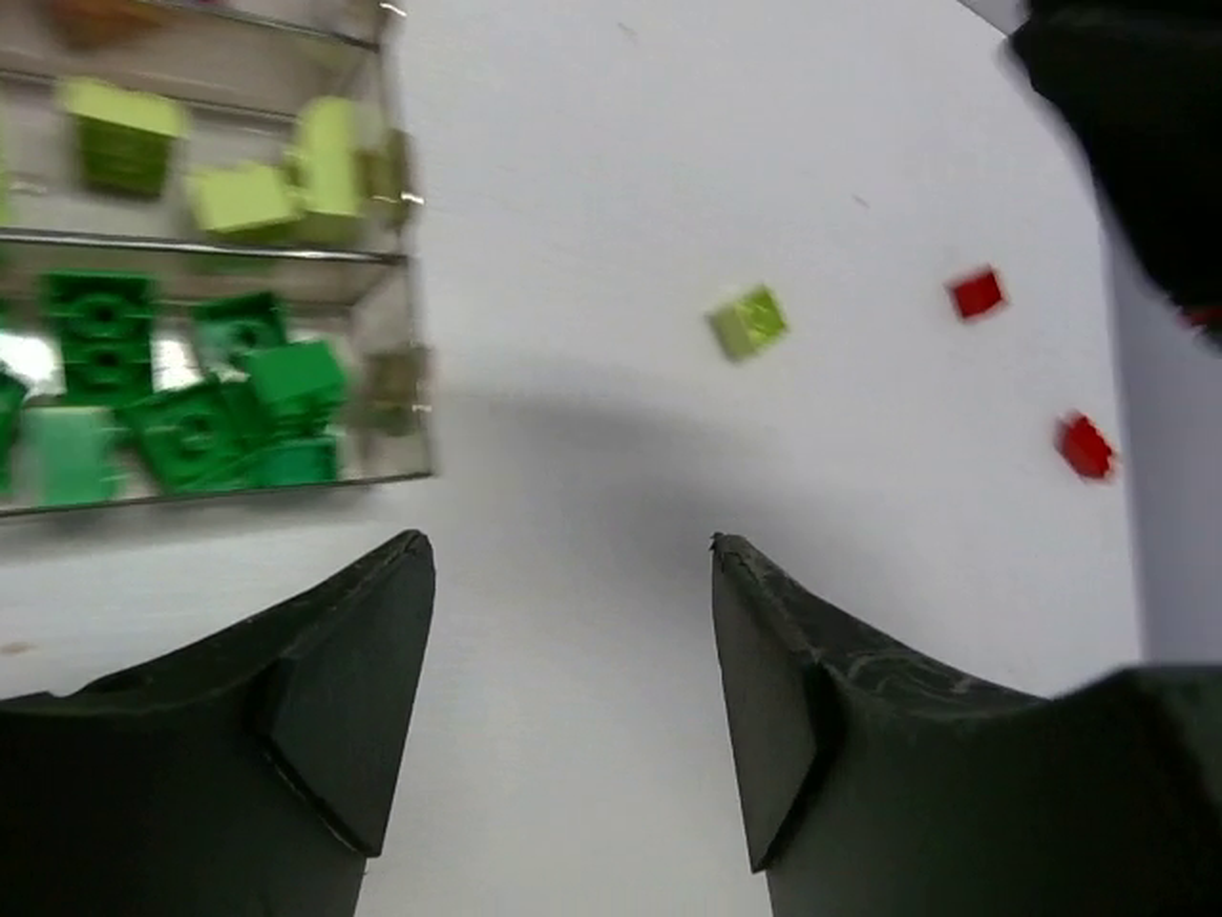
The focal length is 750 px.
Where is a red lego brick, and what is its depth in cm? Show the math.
Location: (1083, 447)
Opposite edges: (1061, 419), (1107, 476)
Apparent span = sqrt((1107 - 1061)^2 + (476 - 419)^2) = 73 px
Physical span ≈ 6.7 cm
Distance from the camera = focal length * physical span / apparent span = 750 * 6.7 / 73 = 68.8 cm
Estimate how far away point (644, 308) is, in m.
0.407
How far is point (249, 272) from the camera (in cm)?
25.7
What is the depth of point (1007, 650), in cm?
57.2
